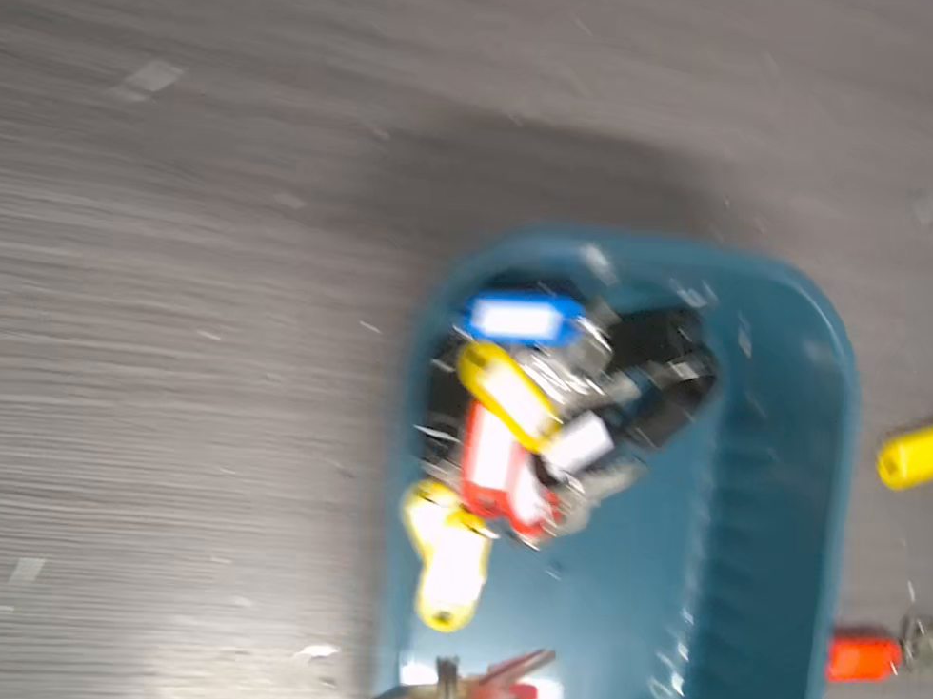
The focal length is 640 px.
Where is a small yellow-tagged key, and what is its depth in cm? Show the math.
Pixel: (490, 373)
Opposite edges: (463, 347), (550, 436)
Span in pixels = √((550 − 463)² + (436 − 347)²) = 124 px
Real span ≈ 4.9 cm
Distance = focal length × real span / span in pixels = 640 × 4.9 / 124 = 25.3 cm
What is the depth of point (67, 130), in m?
0.228
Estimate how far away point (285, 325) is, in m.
0.250
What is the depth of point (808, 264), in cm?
29.1
